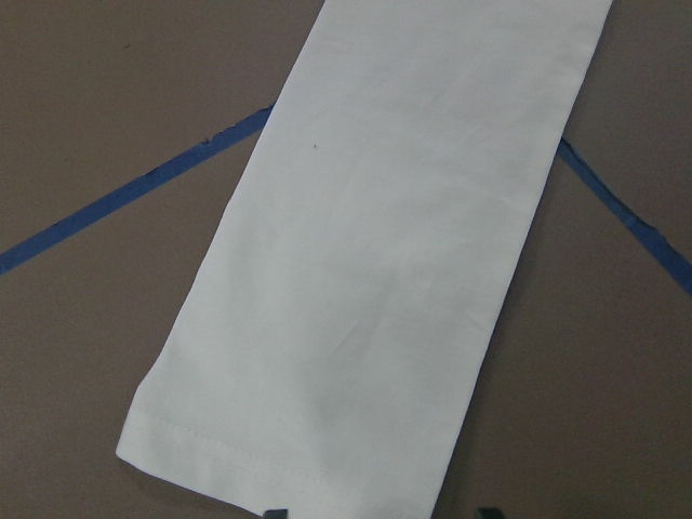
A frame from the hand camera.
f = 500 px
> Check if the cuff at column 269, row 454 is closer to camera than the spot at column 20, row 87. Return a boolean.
True
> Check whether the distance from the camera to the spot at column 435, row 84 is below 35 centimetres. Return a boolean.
True
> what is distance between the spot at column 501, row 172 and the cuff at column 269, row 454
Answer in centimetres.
The spot at column 501, row 172 and the cuff at column 269, row 454 sit about 15.1 centimetres from each other.
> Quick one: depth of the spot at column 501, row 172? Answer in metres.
Relative to the camera, the spot at column 501, row 172 sits at a depth of 0.220 metres.
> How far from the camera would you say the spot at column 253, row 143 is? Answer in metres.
The range from the camera to the spot at column 253, row 143 is 0.237 metres.
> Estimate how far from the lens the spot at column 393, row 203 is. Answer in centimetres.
From where the picture was taken, the spot at column 393, row 203 is about 21.8 centimetres away.
